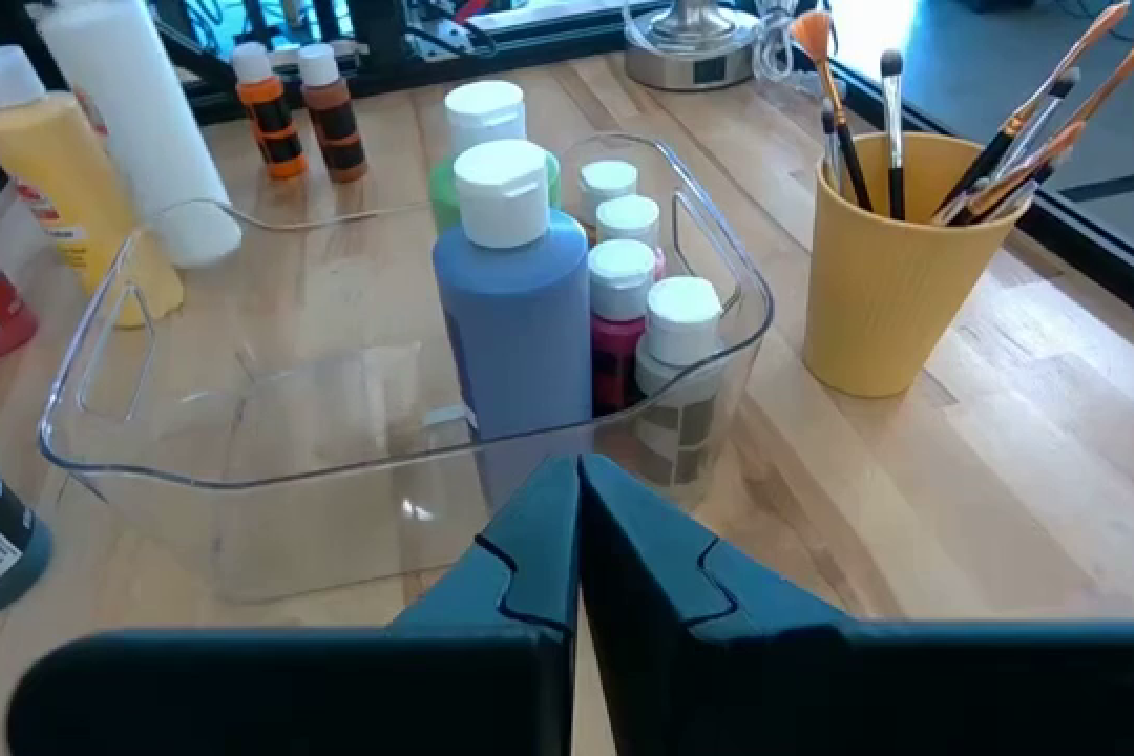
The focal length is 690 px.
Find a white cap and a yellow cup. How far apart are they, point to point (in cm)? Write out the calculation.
White cap: at (500, 166), depth ≈ 19.3 cm
Yellow cup: at (897, 269), depth ≈ 27.6 cm
Difference across the image ≈ 15.9 cm
Depth difference = 27.6 - 19.3 = 8.3 cm
Total distance = √(difference across the image² + depth difference²) = √(15.9² + 8.3²) = 17.9 cm
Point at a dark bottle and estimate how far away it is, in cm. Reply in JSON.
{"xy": [324, 85], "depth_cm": 51.2}
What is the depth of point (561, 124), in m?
0.588
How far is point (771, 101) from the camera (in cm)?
58.3
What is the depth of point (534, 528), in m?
0.077
